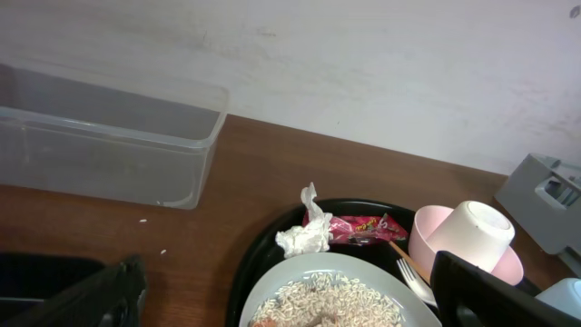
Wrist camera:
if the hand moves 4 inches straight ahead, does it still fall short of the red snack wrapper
Yep.
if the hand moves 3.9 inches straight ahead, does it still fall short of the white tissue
Yep.
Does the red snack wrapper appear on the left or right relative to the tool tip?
Right.
